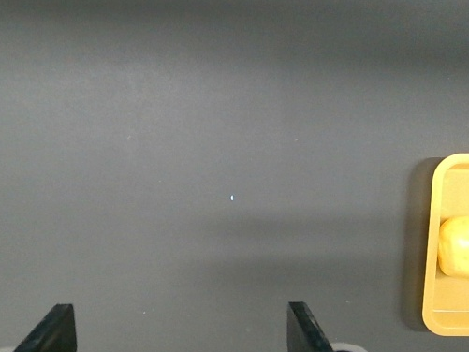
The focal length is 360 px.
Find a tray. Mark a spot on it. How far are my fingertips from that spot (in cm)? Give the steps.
Where the fingertips would meet: pixel (182, 326), depth ≈ 16.4 cm
Tray: pixel (459, 306), depth ≈ 54.4 cm
Forward = object depth - fingertip depth = 54.4 - 16.4 = 38.0 cm
Right of the fingertips ≈ 39.4 cm
Down from the fingertips ≈ 11.5 cm
Straight-line distance = √(forward² + right² + down²) = √(38.0² + 39.4² + 11.5²) = 55.9 cm
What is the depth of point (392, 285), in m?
0.543
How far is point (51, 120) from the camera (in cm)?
51.9
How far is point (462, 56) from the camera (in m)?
0.504
